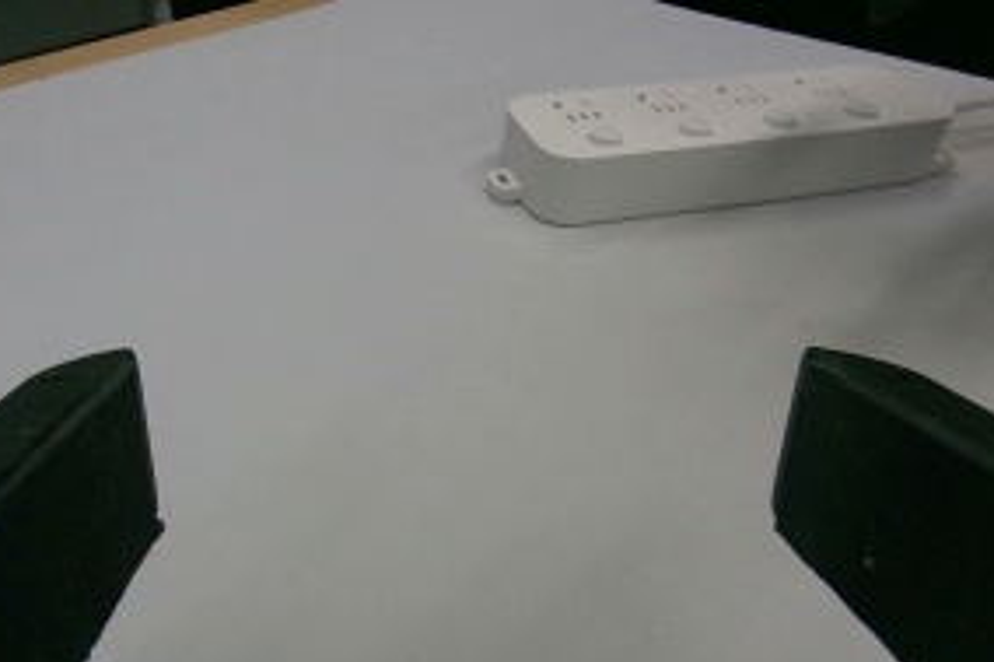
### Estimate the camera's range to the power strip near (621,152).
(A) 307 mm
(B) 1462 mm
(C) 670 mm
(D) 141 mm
A

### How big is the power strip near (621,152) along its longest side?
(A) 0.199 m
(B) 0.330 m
A

